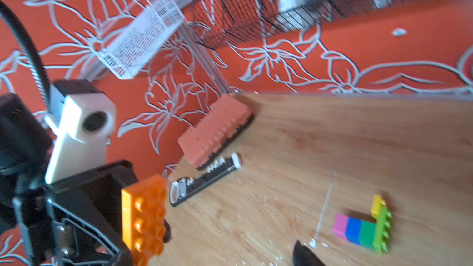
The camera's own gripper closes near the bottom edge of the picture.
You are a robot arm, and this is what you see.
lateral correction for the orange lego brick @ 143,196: Left.
